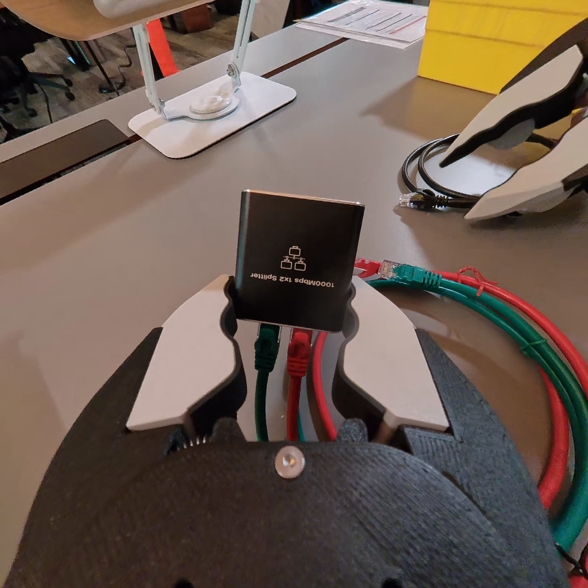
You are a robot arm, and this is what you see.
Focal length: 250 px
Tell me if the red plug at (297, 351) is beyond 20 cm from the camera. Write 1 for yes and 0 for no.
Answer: 0
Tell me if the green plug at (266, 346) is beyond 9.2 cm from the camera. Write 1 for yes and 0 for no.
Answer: 1
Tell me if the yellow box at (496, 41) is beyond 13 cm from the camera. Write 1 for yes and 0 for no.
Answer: 1
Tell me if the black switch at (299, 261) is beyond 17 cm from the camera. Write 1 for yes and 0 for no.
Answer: 0
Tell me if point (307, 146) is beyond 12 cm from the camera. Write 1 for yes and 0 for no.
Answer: 1
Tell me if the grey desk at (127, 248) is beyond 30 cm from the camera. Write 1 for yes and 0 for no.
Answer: 0
